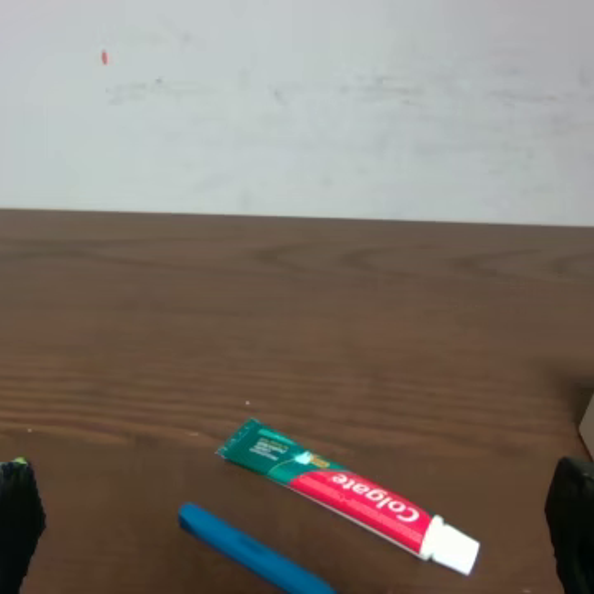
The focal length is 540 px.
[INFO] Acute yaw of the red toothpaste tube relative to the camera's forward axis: 55°
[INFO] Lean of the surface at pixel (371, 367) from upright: 90°
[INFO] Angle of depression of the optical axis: 32°
